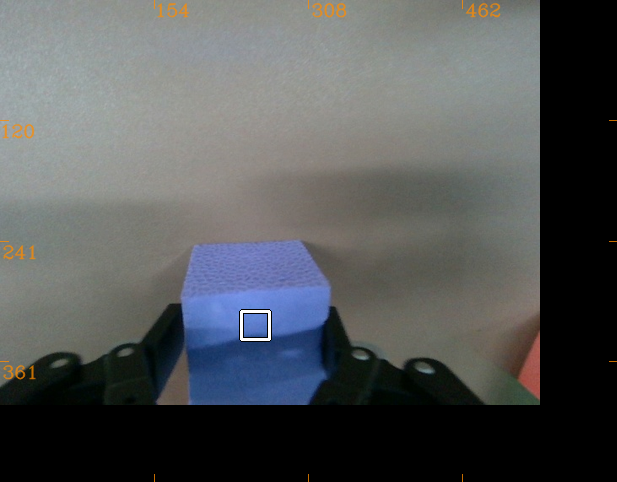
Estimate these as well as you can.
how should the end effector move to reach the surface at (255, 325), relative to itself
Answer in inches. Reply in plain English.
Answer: Roughly 0.1 inches to the right, 0.8 inches up and 1.4 inches back.
